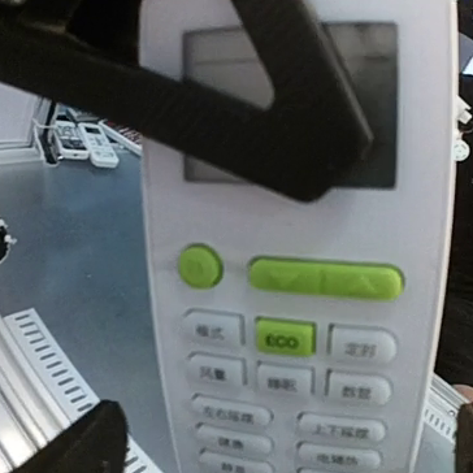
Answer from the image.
[request] Starting from the current fingertip position, how should the arm move in the gripper frame to reach the white remote control at pixel (298, 311)?
[reply] That's 1 mm right, 37 mm up and 0 mm back.
